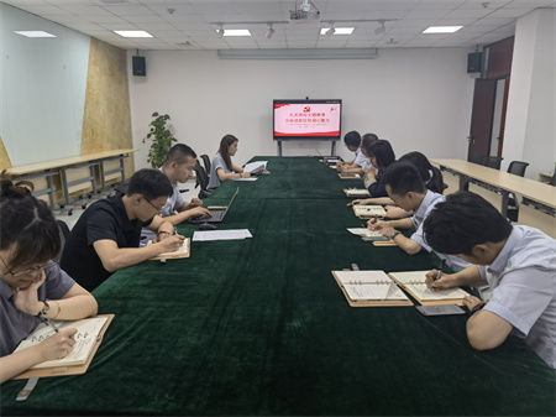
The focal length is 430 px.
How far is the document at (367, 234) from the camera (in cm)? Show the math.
Endpoints: (346, 228), (388, 239)
True size: about 24.7 cm
Size in pixels = sqrt((388 - 346)^2 + (239 - 228)^2) = 43 px
Distance = focal length * true size / size in pixels = 430 * 24.7 / 43 = 247.0 cm
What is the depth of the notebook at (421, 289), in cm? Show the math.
Endpoints: (388, 273), (469, 294)
True size: about 32.1 cm
Size in pixels = sqrt((469 - 388)^2 + (294 - 273)^2) = 84 px
Distance = focal length * true size / size in pixels = 430 * 32.1 / 84 = 164.3 cm
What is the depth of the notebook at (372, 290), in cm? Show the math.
Endpoints: (331, 271), (413, 305)
True size: about 35.4 cm
Size in pixels = sqrt((413 - 331)^2 + (305 - 271)^2) = 89 px
Distance = focal length * true size / size in pixels = 430 * 35.4 / 89 = 171.0 cm
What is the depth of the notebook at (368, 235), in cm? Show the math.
Endpoints: (346, 228), (390, 240)
True size: about 25.9 cm
Size in pixels = sqrt((390 - 346)^2 + (240 - 228)^2) = 46 px
Distance = focal length * true size / size in pixels = 430 * 25.9 / 46 = 242.1 cm
